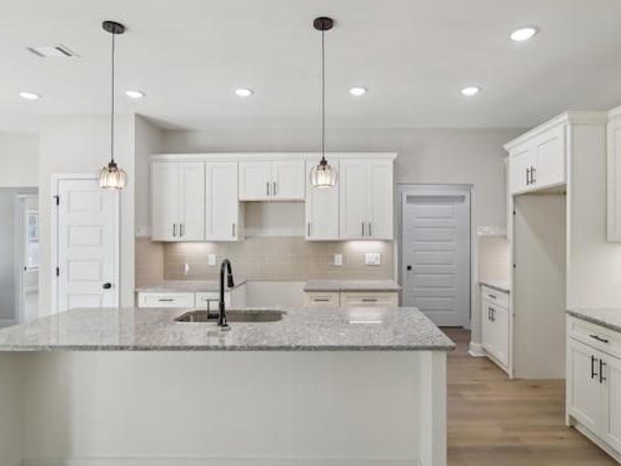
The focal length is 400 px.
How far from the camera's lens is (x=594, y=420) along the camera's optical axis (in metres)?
2.66

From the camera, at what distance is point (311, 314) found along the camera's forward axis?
2.71 m

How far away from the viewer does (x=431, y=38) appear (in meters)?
2.59

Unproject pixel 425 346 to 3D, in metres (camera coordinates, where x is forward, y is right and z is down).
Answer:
(1.92, 0.56, 0.55)

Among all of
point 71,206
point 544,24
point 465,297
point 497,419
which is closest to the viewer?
point 544,24

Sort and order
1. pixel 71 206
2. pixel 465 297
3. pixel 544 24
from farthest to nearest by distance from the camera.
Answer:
pixel 465 297, pixel 71 206, pixel 544 24

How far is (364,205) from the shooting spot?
450cm

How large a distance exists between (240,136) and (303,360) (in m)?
3.30

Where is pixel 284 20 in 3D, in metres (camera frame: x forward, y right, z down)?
(2.40, -0.15, -1.27)

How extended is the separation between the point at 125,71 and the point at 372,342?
283cm

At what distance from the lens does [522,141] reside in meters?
3.75

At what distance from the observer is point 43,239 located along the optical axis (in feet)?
14.2

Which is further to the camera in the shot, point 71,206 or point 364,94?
point 71,206

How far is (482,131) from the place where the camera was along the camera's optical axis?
4.75 m

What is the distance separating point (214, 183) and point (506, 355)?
12.0 ft

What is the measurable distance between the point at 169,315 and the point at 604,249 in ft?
10.5

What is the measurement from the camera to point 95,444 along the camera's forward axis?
2429 mm

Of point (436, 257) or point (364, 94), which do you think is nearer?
point (364, 94)

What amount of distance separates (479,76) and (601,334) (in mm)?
2126

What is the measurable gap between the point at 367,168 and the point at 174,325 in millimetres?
2827

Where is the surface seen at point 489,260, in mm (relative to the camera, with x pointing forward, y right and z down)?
(4730, 2152, 329)

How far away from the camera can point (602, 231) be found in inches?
116

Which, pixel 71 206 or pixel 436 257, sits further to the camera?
pixel 436 257
